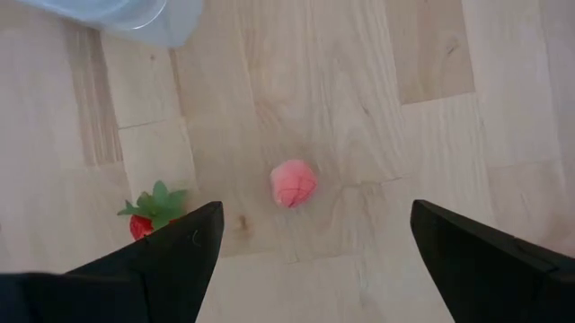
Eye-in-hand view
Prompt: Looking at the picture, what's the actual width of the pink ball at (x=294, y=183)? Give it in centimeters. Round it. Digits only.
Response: 3

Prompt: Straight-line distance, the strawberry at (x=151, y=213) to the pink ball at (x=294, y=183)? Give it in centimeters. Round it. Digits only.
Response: 9

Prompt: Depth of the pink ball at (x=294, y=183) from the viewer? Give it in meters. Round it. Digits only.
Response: 0.17

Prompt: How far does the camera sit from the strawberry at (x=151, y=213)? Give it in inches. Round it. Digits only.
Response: 7

